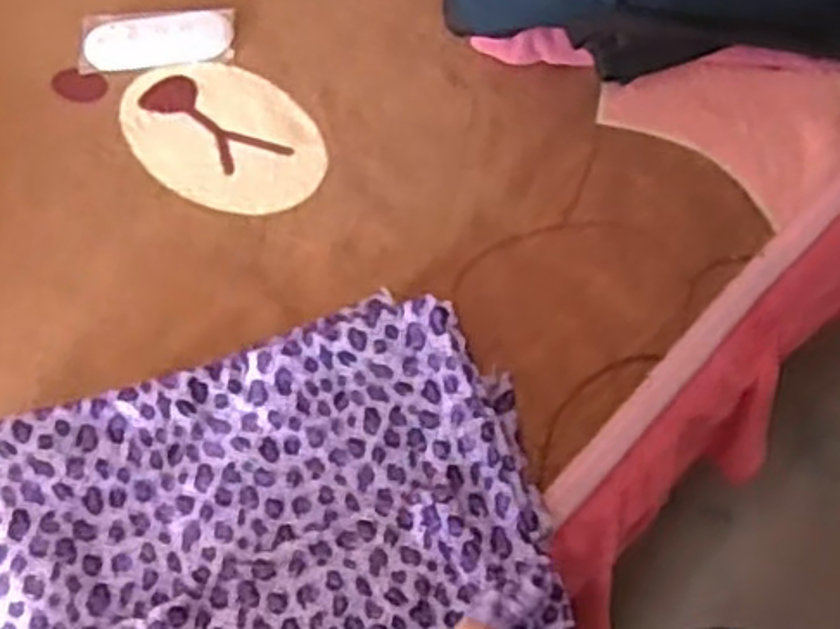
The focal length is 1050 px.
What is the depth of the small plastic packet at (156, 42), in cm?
70.3
